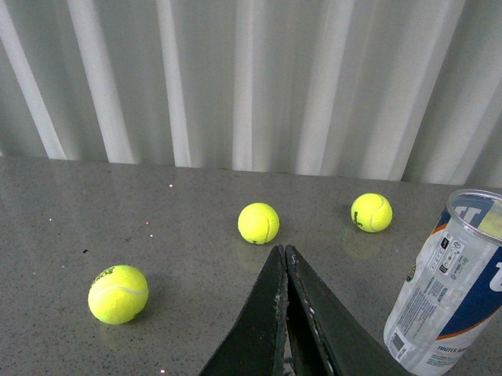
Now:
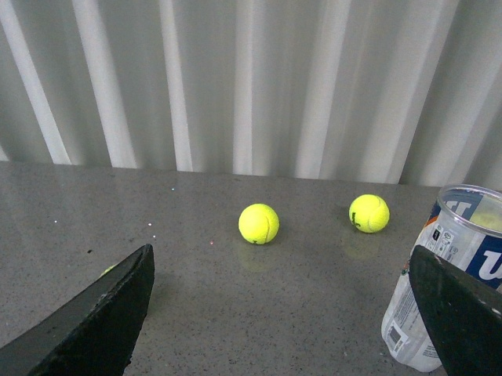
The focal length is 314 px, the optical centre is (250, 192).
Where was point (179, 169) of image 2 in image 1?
[177, 165]
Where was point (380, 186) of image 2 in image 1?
[382, 183]
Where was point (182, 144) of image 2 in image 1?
[180, 139]
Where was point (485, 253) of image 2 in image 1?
[498, 265]
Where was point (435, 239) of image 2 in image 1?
[444, 247]
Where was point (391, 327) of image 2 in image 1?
[394, 334]
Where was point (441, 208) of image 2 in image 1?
[450, 216]
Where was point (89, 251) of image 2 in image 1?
[85, 251]
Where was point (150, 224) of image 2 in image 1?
[147, 222]
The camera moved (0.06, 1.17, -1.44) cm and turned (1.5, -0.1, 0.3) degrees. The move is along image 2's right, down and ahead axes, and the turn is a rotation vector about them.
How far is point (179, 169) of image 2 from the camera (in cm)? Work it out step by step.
Match in image 1: (177, 165)
Lens distortion: small
Corrected for the turn = (177, 165) rotated by (-1.5, 0.1, -0.3) degrees = (178, 174)
Shift in y = 174 − 169 = 5 px, too small to triangulate
Estimated depth ≈ 75.3 cm
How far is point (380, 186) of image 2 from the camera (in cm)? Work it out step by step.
Match in image 1: (382, 183)
Lens distortion: small
Corrected for the turn = (382, 183) rotated by (-1.5, 0.1, -0.3) degrees = (383, 191)
Shift in y = 191 − 186 = 5 px, too small to triangulate
Estimated depth ≈ 73.7 cm
